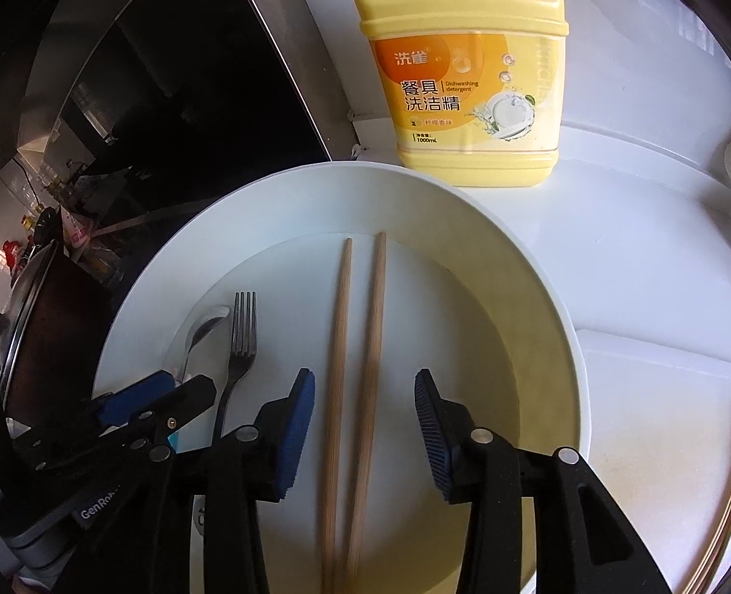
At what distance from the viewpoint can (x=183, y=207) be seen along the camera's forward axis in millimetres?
371

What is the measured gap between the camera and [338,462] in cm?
13.5

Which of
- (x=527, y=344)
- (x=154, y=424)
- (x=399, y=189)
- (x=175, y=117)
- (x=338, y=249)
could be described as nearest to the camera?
(x=154, y=424)

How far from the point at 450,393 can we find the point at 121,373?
0.23 meters

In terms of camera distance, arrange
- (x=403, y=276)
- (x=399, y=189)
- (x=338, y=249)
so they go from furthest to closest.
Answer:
(x=338, y=249), (x=403, y=276), (x=399, y=189)

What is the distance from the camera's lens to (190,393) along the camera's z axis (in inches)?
4.72

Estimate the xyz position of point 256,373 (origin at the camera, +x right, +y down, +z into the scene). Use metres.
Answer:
(-0.069, 0.047, 0.174)

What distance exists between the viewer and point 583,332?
143 millimetres

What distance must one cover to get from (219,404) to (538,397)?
0.18m

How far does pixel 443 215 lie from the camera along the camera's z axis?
0.471 feet

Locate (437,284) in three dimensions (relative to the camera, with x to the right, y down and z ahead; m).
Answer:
(0.042, -0.007, 0.170)

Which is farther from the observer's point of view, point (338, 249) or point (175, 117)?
point (175, 117)

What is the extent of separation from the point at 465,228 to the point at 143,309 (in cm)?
23.1

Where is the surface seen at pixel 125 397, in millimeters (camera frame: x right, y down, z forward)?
(-138, 55, 121)

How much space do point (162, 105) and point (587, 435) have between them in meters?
0.40

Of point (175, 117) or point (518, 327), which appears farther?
point (175, 117)

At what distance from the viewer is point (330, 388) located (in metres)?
0.15

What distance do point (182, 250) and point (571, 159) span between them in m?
0.36

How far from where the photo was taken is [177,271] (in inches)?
7.85

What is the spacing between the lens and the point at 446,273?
0.17 m

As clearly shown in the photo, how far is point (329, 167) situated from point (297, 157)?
0.11 metres

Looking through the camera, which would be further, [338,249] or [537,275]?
[338,249]

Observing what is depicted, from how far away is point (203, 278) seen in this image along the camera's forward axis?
21.7 cm
